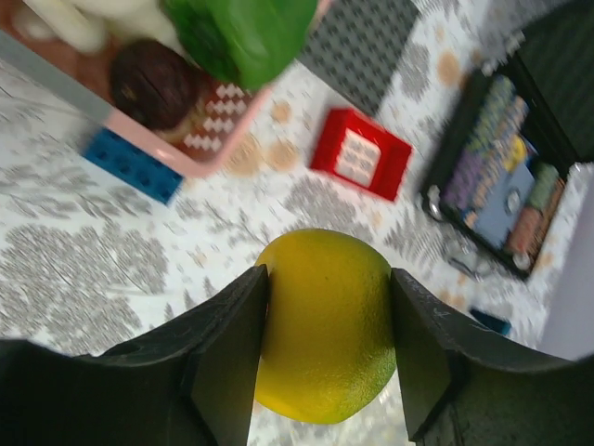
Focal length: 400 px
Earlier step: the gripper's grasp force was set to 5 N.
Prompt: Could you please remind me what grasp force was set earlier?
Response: The grasp force was set to 5 N.

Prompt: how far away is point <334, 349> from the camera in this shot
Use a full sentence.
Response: The z-distance from the camera to point <334, 349> is 12.3 cm.

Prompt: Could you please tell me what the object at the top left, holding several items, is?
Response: It is a pinkish basket or bin with perforated sides.

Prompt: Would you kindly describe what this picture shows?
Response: A gripper with dark fingers holds a rounded yellow object above a patterned white surface, with a pinkish bin of food-like items, a red object, a blue brick-like piece and an open black case of colorful items around it.

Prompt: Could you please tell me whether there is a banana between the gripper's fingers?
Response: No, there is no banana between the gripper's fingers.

